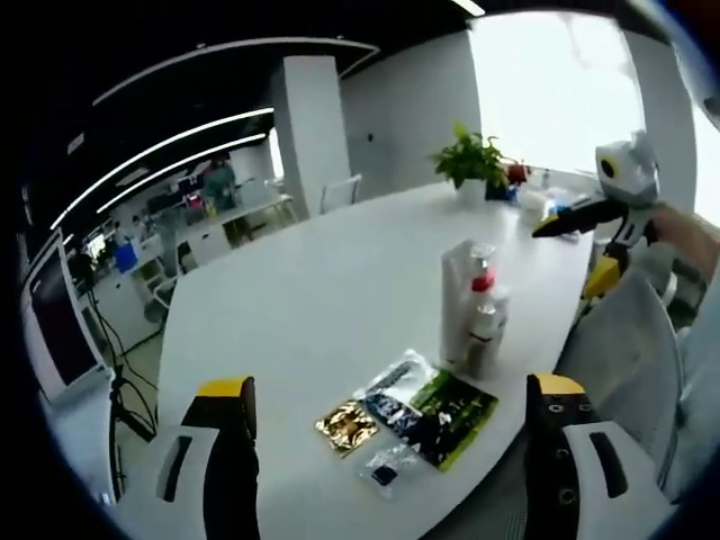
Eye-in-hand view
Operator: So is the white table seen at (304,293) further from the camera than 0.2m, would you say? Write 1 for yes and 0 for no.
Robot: 1
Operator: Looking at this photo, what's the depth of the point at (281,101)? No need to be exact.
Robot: It's roughly 1.95m from the lens.
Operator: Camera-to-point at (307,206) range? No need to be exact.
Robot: Somewhere near 2.57m.
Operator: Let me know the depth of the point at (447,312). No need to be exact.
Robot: Around 0.25m.
